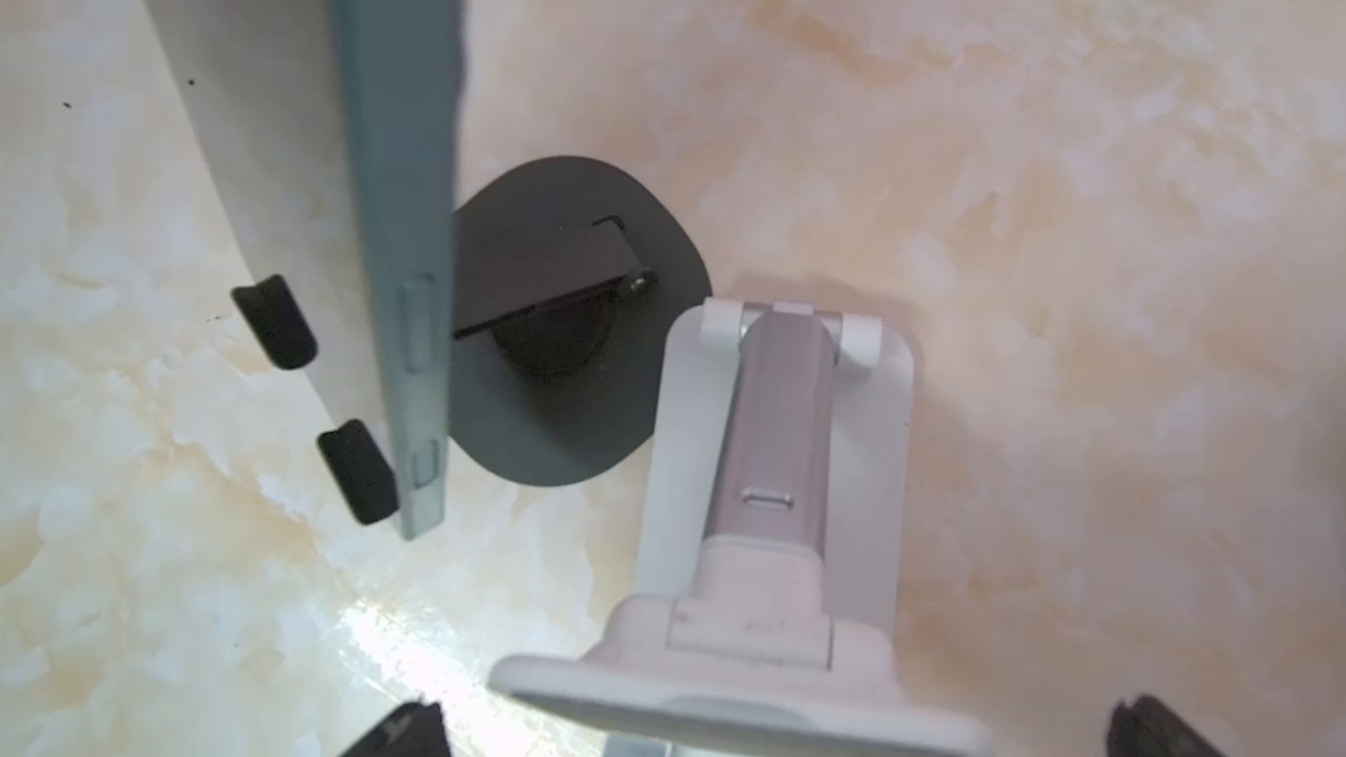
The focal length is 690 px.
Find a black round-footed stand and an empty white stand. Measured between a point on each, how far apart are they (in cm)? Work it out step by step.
Black round-footed stand: pixel (543, 415), depth ≈ 18.7 cm
Empty white stand: pixel (760, 478), depth ≈ 12.6 cm
Offset in the image plane ≈ 6.0 cm
Depth offset = 18.7 − 12.6 = 6.1 cm
Straight-line distance = √(offset in the image plane² + depth offset²) = √(6.0² + 6.1²) = 8.6 cm
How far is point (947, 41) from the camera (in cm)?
20.2
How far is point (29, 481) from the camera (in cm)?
18.8
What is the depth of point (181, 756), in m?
0.17
